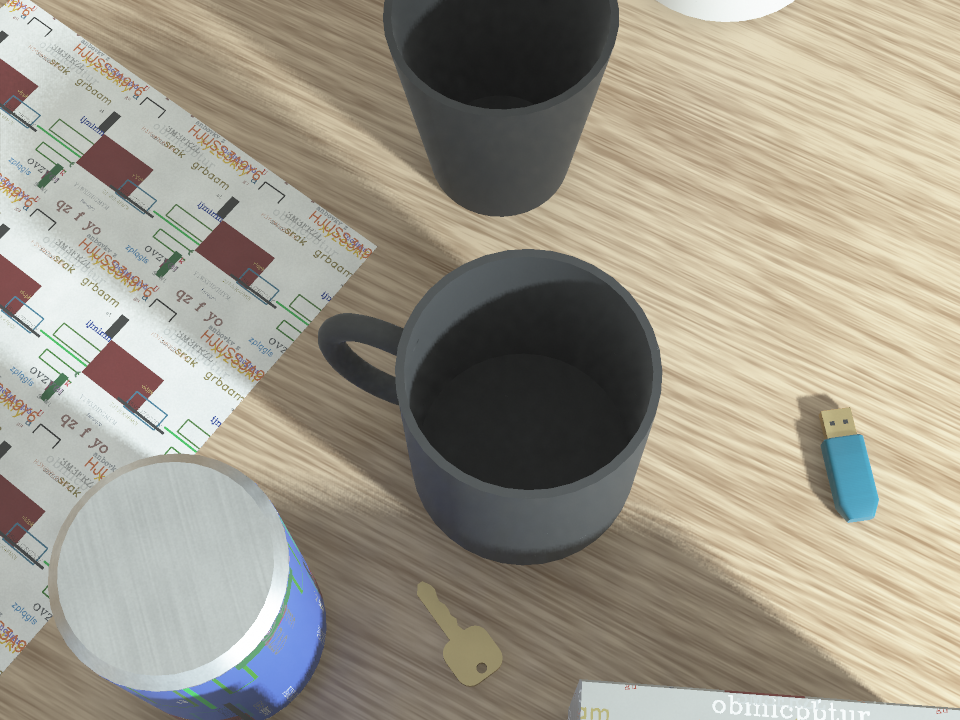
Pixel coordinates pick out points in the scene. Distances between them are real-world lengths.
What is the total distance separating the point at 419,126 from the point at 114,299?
14.8cm

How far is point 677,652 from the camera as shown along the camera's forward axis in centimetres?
52.3

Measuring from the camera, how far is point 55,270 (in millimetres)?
582

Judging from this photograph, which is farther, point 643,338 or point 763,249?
point 763,249

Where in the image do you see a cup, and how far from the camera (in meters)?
[500,75], 0.594 meters

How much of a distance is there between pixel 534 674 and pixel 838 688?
113mm

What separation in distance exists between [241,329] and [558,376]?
0.13 metres

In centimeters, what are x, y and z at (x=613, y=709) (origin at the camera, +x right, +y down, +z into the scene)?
(4.2, 11.0, 44.1)

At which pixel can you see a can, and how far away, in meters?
(187, 590), 0.422 meters

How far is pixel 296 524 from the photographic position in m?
0.54

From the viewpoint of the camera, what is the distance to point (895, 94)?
23.95 inches

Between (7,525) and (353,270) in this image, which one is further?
(353,270)

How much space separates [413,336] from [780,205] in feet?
0.65

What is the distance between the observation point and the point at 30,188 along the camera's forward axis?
0.60 meters

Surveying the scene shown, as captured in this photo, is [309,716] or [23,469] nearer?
[309,716]

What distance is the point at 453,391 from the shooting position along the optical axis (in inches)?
21.92

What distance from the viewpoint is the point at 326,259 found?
0.58 m

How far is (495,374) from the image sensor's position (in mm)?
559

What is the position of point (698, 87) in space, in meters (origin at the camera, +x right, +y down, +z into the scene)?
(0.096, -0.119, 0.611)
